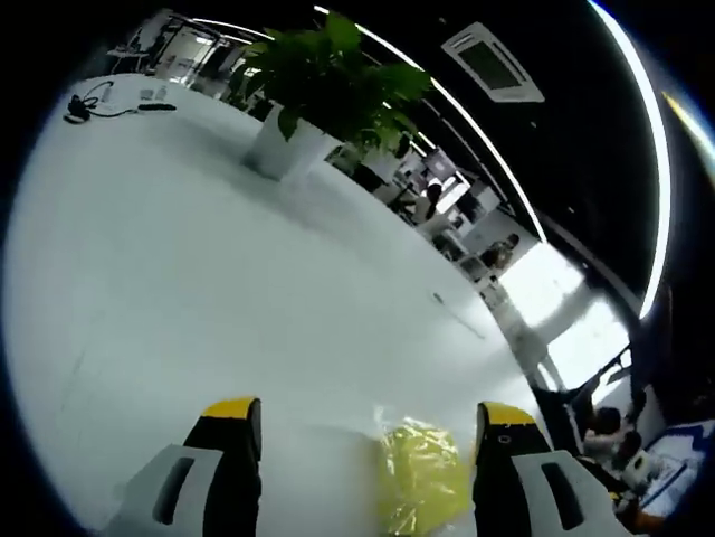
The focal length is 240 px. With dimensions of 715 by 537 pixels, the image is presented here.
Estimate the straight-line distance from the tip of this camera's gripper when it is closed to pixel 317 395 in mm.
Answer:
65

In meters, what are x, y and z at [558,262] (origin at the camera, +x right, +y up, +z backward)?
(4.152, 0.679, -3.976)

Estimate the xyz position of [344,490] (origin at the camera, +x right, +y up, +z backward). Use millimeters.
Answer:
(-17, -136, -121)

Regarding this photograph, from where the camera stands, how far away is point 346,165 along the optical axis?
2751 mm

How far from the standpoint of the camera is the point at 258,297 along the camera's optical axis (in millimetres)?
192

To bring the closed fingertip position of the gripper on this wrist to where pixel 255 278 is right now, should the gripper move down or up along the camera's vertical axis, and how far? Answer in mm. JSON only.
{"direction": "up", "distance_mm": 65}

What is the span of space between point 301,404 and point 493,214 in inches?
277.22

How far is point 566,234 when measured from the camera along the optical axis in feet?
10.747

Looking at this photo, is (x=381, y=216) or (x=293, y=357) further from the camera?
(x=381, y=216)

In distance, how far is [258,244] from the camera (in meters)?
0.237

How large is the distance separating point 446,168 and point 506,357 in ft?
10.046

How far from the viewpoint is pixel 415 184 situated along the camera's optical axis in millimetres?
3040

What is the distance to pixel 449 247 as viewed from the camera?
3.372 m

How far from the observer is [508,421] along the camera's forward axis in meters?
0.079

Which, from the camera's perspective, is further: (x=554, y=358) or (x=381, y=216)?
(x=554, y=358)

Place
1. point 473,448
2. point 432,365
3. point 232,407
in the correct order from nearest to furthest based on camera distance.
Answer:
1. point 232,407
2. point 473,448
3. point 432,365

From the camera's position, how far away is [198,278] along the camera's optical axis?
15.4 centimetres

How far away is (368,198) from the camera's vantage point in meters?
0.827

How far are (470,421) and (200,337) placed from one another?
13.92 inches

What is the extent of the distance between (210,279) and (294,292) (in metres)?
0.087

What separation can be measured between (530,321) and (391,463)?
16.759ft

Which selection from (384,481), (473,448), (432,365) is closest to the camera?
(384,481)

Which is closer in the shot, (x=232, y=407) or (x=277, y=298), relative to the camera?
(x=232, y=407)

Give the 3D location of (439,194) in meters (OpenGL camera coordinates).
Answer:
(0.875, 1.238, -2.696)

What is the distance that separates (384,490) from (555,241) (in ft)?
19.483

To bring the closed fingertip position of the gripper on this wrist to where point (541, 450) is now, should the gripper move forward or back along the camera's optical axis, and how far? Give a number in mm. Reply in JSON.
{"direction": "back", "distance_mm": 69}

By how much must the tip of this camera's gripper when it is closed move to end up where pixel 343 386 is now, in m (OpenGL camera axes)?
(-0.020, -0.030, -0.069)
